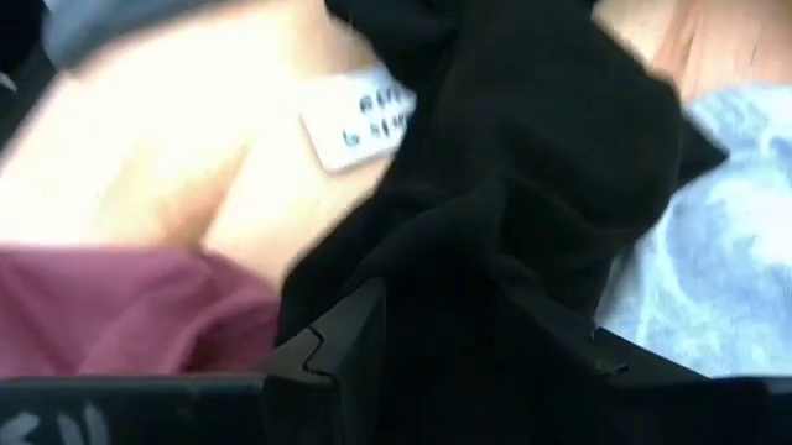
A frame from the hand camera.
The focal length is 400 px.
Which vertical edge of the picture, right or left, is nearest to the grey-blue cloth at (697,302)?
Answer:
right
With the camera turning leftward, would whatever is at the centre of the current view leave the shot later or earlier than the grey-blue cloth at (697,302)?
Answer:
later
